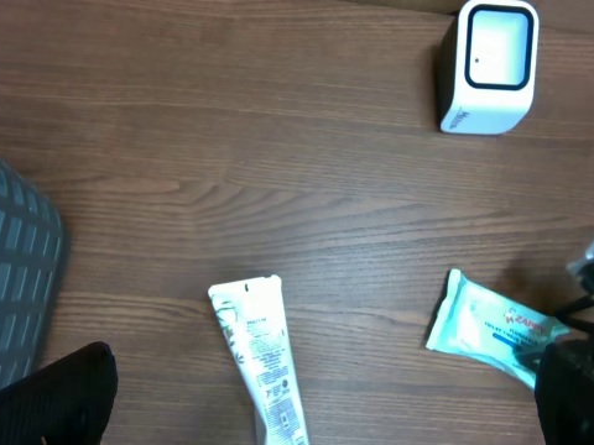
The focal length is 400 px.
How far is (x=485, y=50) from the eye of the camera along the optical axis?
16.12 inches

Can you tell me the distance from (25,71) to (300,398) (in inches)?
18.24

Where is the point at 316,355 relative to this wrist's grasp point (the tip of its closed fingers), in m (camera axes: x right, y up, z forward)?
(0.015, -0.101, 0.312)

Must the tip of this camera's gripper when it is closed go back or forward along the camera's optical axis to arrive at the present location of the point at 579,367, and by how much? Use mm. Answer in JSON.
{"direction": "back", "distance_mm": 19}

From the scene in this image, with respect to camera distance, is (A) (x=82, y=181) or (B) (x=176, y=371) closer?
(B) (x=176, y=371)

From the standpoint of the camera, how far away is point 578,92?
1.608 ft

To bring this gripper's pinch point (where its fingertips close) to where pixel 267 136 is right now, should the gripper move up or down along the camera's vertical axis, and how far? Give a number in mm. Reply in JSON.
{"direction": "up", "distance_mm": 131}

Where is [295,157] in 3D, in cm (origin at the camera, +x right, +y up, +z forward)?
(-0.1, 7.3, 45.4)

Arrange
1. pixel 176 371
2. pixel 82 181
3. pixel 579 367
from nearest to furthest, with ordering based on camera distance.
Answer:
pixel 579 367
pixel 176 371
pixel 82 181

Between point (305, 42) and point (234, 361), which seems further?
point (305, 42)

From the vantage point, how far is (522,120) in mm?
478

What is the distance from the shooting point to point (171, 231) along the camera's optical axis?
43.0 centimetres

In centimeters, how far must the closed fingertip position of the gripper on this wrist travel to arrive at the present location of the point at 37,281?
33.1

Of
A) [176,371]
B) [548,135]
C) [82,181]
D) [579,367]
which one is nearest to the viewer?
[579,367]

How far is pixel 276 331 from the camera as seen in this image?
0.389 metres

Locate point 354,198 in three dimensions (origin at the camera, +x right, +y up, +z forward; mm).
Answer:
(65, 27, 446)

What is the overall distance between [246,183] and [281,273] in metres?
0.106

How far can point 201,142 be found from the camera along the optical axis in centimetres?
45.3

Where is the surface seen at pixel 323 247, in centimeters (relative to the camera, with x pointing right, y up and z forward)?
(2.9, -2.7, 43.2)

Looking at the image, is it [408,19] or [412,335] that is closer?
[412,335]

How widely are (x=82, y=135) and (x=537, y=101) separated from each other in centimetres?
53.9

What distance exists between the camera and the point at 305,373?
1.320ft

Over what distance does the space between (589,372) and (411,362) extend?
35.8cm

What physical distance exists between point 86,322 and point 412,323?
330 mm

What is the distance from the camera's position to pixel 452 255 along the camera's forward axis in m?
0.436

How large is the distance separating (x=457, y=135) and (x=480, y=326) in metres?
0.222

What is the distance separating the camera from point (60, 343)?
401mm
